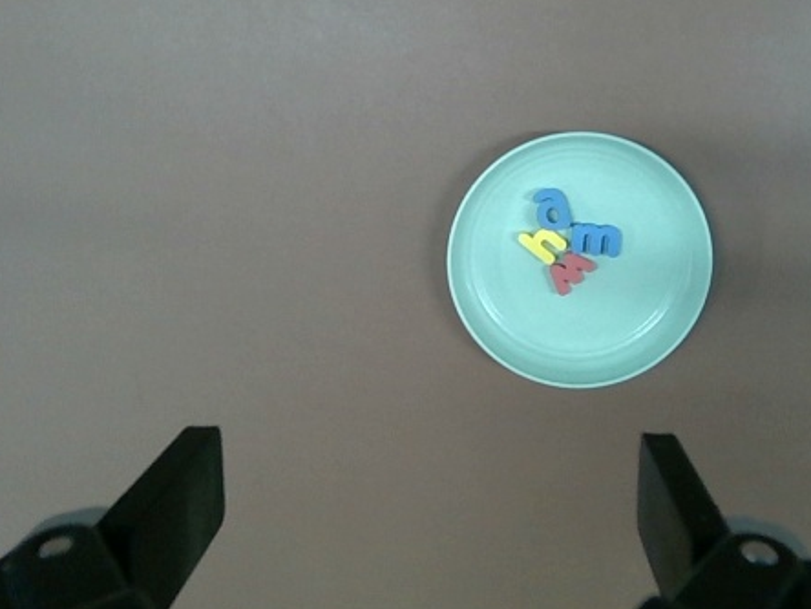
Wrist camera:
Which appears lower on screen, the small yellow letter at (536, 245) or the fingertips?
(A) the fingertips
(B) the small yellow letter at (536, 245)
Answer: A
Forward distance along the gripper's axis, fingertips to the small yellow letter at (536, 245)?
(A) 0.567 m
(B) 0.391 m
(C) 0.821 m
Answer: B
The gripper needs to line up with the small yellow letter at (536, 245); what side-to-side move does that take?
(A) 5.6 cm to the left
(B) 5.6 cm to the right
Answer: B
